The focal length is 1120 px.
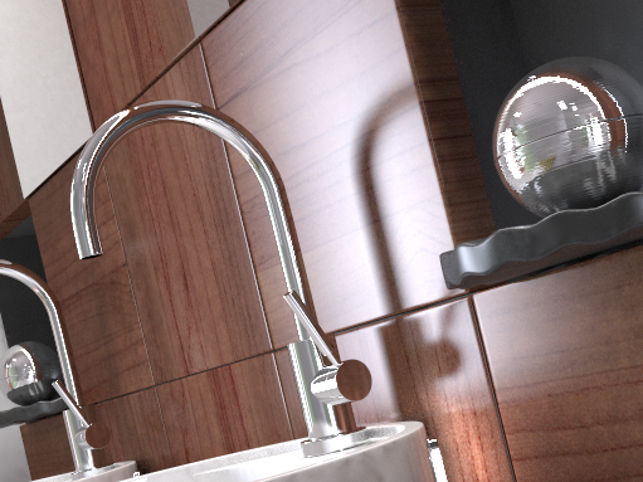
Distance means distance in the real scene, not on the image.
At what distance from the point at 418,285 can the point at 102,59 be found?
0.62 meters

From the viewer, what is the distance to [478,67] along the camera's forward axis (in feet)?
2.90

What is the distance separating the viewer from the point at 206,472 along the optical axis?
1030 millimetres

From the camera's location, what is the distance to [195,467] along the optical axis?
103 centimetres

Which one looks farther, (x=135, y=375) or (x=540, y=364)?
(x=135, y=375)

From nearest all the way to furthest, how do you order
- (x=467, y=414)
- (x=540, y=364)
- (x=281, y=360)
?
(x=540, y=364) < (x=467, y=414) < (x=281, y=360)

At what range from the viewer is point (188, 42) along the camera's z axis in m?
1.15

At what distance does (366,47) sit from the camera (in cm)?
89

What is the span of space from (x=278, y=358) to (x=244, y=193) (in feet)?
0.54

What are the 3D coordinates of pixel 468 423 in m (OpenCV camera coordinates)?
(0.11, 0.14, 0.85)

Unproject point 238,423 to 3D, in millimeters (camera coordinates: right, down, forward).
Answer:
(-89, 195, 1181)

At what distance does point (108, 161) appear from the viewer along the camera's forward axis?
137 centimetres

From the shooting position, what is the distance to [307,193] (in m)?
1.00

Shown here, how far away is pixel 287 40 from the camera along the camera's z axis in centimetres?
99

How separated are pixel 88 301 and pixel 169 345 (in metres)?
0.25

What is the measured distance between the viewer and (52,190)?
1563 millimetres

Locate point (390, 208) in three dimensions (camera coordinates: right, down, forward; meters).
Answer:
(0.06, -0.03, 0.89)

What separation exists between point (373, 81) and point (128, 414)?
0.72m

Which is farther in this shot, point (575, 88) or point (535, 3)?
point (535, 3)

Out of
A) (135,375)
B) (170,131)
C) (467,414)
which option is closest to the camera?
(467,414)

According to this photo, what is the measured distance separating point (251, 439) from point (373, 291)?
0.31m

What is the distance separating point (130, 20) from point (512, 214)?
58cm

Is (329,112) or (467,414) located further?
(329,112)
